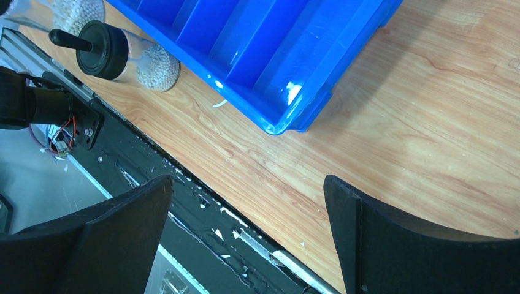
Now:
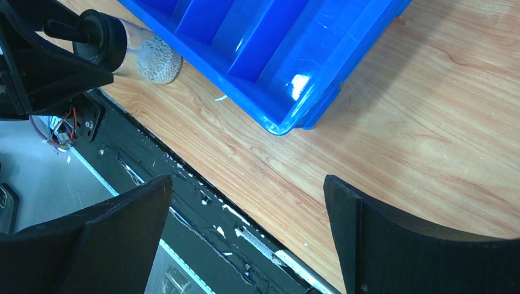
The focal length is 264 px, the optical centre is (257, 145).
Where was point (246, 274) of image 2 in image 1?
[244, 275]
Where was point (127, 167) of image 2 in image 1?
[125, 173]
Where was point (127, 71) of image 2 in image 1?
[127, 78]
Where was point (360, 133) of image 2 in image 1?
[351, 134]
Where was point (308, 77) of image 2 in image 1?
[301, 86]
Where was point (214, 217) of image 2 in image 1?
[212, 220]
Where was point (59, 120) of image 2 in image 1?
[58, 129]
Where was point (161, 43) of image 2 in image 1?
[160, 52]
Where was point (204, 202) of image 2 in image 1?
[202, 205]
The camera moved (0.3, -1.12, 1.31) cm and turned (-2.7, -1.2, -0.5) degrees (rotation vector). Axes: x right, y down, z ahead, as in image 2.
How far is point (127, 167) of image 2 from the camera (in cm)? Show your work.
Match in image 1: (125, 173)
Lens distortion: small
With the camera's turn undone = (125, 173) rotated by (2.7, 1.2, 0.5) degrees = (132, 159)
Shift in y = 159 − 167 = -8 px, too small to triangulate
Depth ≈ 42.1 cm
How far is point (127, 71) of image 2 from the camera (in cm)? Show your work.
Match in image 1: (127, 78)
Lens distortion: small
With the camera's turn undone = (127, 78) rotated by (2.7, 1.2, 0.5) degrees = (133, 64)
Shift in y = 64 − 71 = -7 px, too small to triangulate
Depth ≈ 31.4 cm
